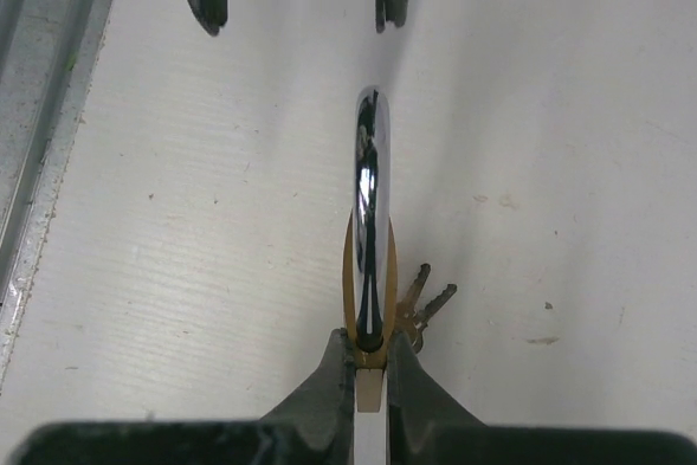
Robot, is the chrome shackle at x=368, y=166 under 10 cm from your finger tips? yep
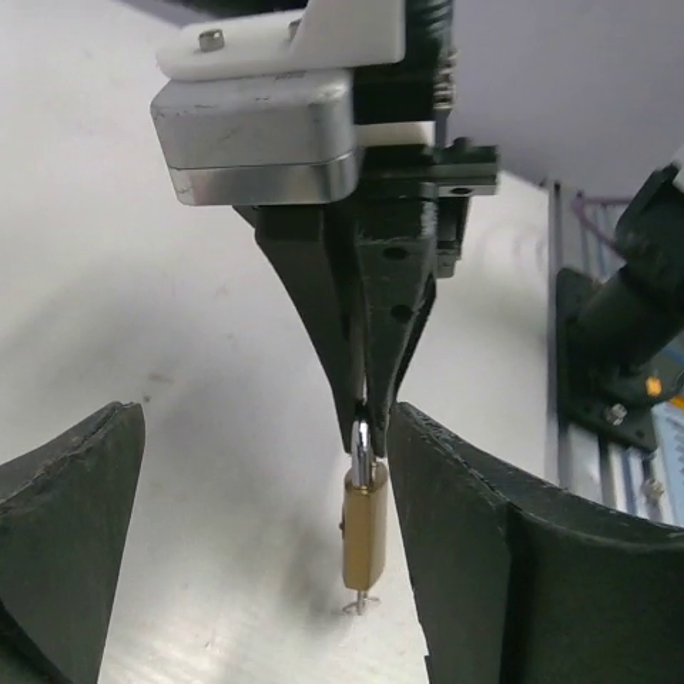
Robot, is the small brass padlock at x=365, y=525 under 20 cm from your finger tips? yep
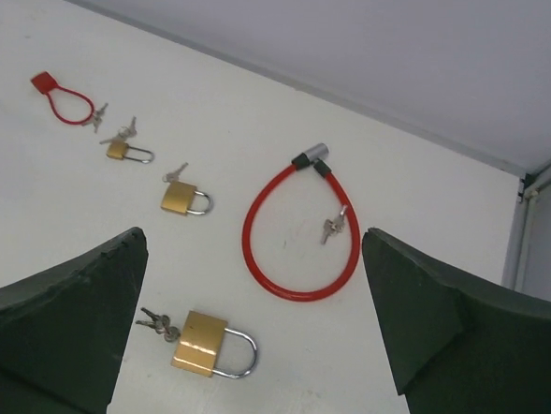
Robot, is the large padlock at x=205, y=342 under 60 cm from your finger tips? yep
